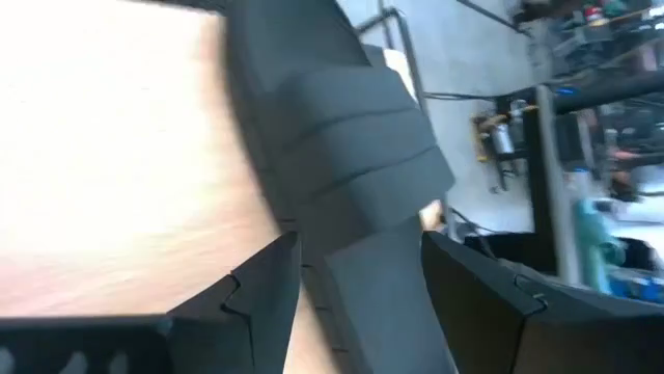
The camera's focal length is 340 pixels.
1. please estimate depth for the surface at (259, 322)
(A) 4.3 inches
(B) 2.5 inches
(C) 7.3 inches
B
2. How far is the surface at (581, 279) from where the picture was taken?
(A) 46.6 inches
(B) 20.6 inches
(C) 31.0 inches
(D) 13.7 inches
C
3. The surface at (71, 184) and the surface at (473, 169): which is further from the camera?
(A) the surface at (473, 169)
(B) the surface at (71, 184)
A
